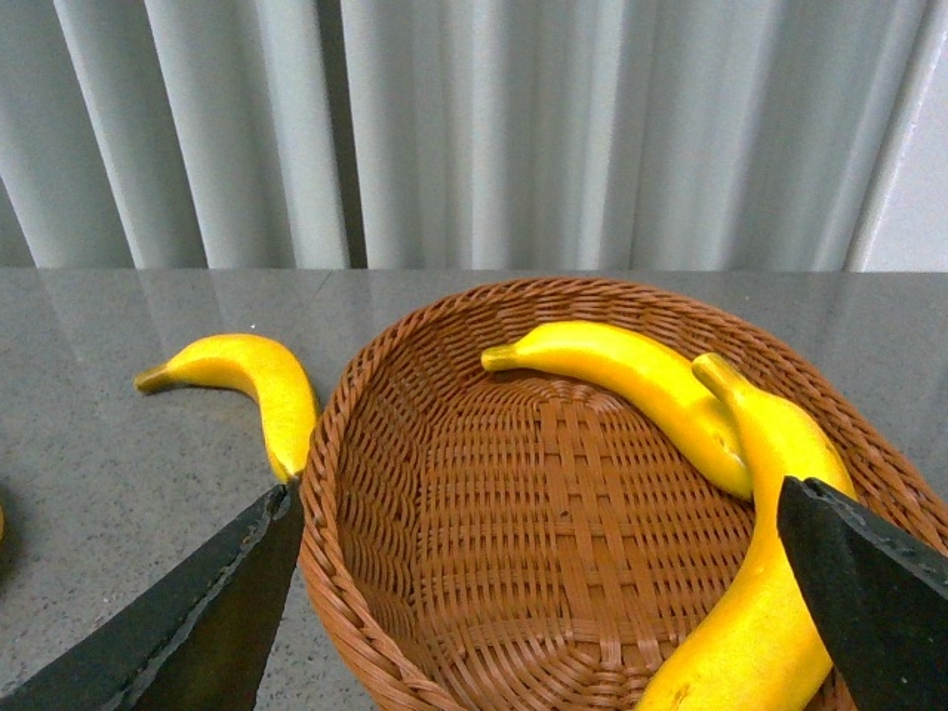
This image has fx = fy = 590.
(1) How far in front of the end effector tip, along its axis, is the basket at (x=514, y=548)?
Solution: 0.122m
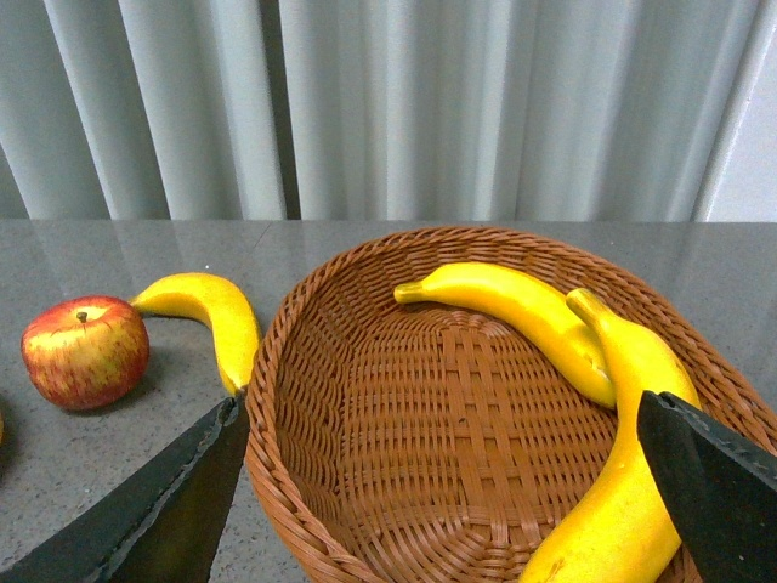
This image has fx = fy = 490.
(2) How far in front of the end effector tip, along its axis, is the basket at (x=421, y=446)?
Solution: 0.125m
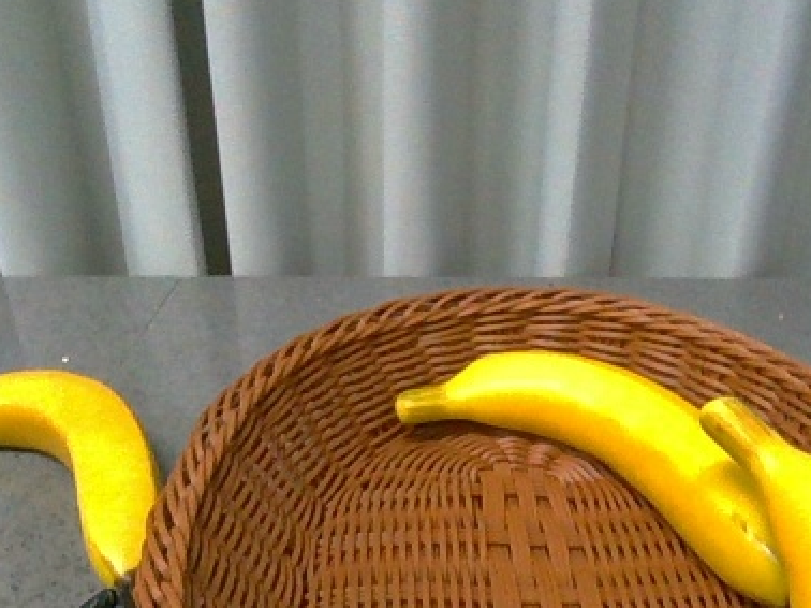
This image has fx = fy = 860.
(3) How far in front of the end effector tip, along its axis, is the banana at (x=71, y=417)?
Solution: 0.257m
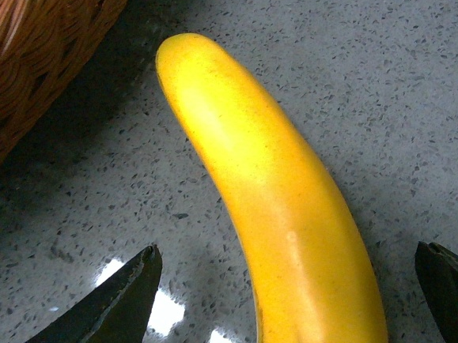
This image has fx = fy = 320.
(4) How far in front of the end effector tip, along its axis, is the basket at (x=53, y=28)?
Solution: 0.055m
